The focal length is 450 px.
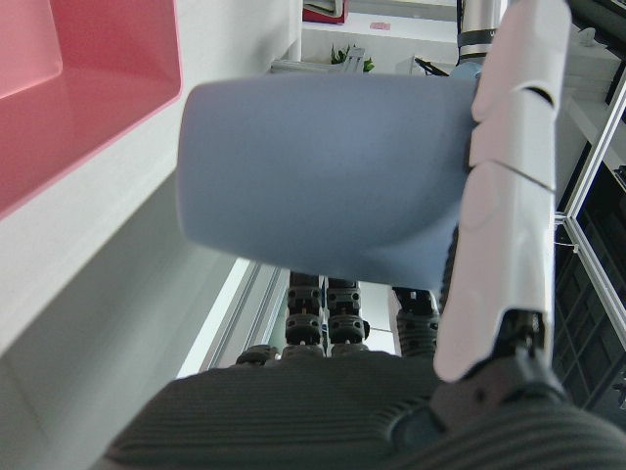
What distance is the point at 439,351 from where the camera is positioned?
0.249 feet

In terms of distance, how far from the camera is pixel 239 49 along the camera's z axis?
72.7 centimetres

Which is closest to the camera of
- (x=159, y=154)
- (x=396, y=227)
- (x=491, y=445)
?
(x=491, y=445)

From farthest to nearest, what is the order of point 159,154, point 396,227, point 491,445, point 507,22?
point 159,154 > point 396,227 > point 507,22 > point 491,445

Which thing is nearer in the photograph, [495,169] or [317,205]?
[495,169]

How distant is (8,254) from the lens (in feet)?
1.041

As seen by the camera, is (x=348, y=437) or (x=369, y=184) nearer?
(x=348, y=437)

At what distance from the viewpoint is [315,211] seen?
11.3cm

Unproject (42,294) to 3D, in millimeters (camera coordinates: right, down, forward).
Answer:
(-220, 45, 366)

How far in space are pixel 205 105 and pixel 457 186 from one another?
6.7 cm

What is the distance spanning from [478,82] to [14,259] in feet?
1.128

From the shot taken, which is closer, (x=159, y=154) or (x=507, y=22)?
(x=507, y=22)

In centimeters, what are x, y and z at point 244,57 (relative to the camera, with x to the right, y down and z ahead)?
(-11.7, -30.1, 75.5)

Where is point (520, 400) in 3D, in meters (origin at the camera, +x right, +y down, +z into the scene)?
(0.029, 0.023, 0.064)

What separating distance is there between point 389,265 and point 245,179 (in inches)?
1.73

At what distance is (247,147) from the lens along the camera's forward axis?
113mm

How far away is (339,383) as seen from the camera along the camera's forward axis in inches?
3.41

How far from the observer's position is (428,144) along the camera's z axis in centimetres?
10.4

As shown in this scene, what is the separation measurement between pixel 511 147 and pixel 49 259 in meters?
0.380

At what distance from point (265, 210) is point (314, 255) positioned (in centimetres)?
1.7

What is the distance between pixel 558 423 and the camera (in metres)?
0.060

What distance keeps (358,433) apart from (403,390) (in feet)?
0.049

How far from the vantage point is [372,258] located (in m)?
0.119
